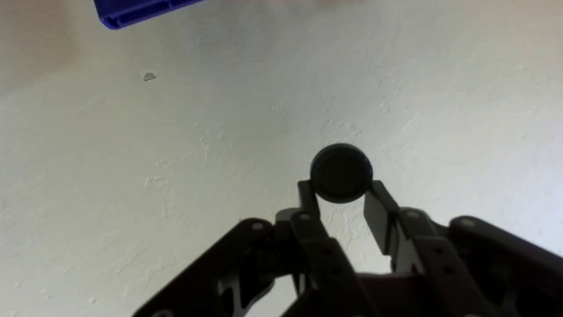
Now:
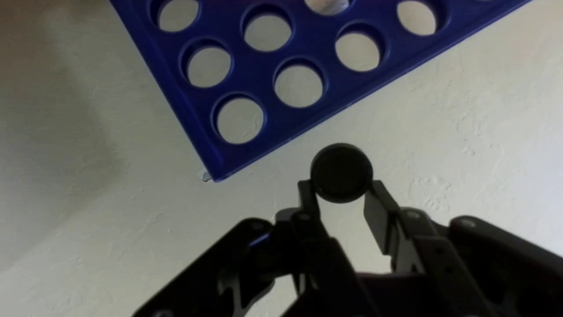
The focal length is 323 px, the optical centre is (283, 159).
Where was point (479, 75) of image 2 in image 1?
[411, 43]
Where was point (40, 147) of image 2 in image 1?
[12, 24]
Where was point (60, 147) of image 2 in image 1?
[28, 27]
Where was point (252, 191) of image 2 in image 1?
[183, 100]
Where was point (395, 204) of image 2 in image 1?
on the gripper
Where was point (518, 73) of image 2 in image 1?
[447, 49]
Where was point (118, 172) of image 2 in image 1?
[73, 59]
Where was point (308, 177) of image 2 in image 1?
[235, 98]
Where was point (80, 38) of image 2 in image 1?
out of view
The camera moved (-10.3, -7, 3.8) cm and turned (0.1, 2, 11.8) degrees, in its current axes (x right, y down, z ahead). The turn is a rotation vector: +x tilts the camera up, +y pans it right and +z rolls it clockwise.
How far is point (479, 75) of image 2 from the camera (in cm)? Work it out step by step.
Same point in image 1: (411, 43)
Lens distortion: small
Corrected for the turn = (411, 43) rotated by (-0.1, -2, -11.8) degrees = (372, 23)
Parallax in x = 372 - 479 = -107 px
Pixels from centre = 372 - 283 = 89 px
Depth = (focal length * move right - pixels from centre * move ahead) / parallax = (323 * (-10.3) - 89 * 3.8) / (-107) = (-3326.9 - 338.2) / (-107) = -3665.1 / (-107) = 34.3 cm
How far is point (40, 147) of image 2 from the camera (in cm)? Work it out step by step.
Same point in image 1: (12, 24)
Lens distortion: small
Corrected for the turn = (12, 24) rotated by (-0.1, -2, -11.8) degrees = (-30, 82)
Parallax in x = -30 - 40 = -70 px
Pixels from centre = -30 - 283 = -313 px
Depth = (focal length * move right - pixels from centre * move ahead) / parallax = (323 * (-10.3) - (-313) * 3.8) / (-70) = (-3326.9 - (-1189.4)) / (-70) = -2137.5 / (-70) = 30.5 cm
